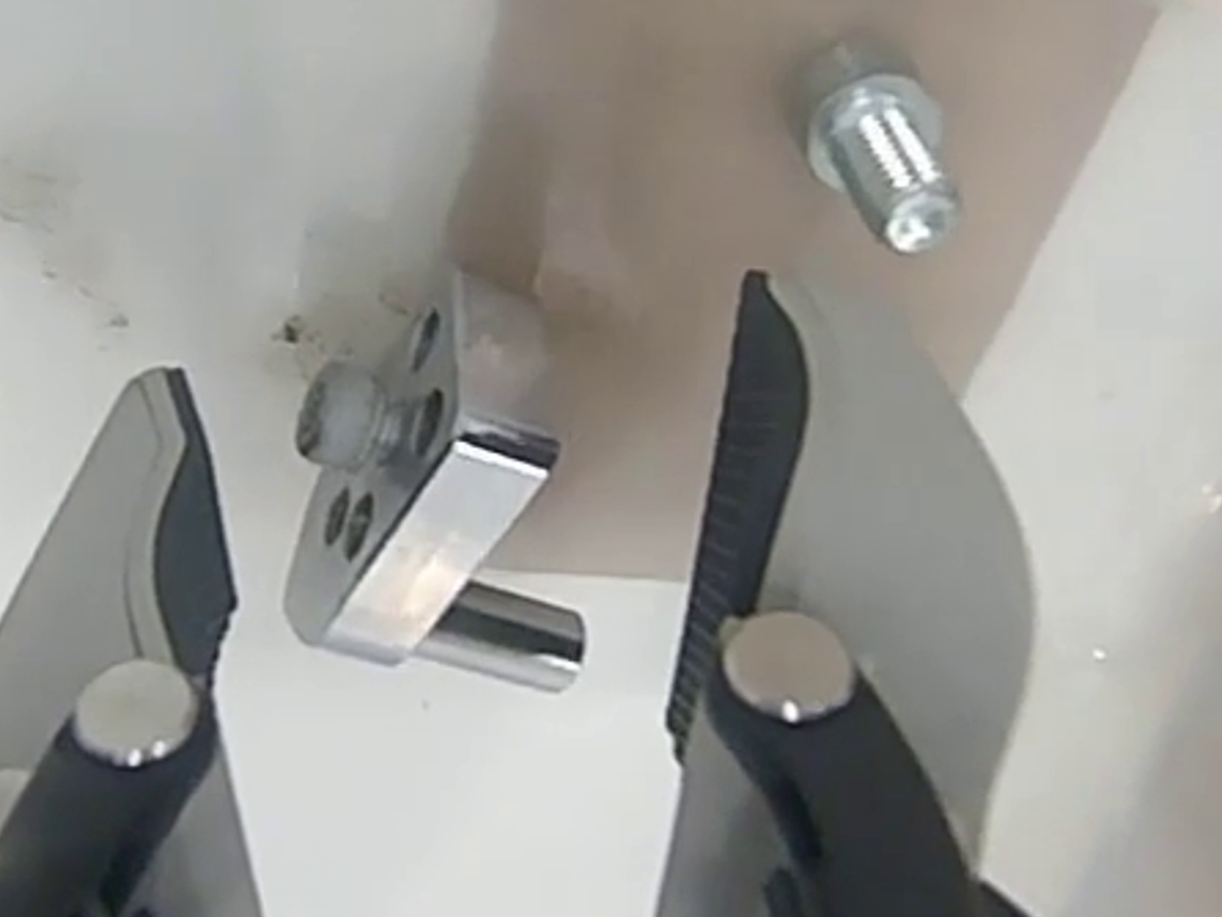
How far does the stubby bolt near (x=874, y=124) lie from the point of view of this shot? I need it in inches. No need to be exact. about 5 in
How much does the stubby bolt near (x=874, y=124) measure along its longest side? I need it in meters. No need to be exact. about 0.02 m
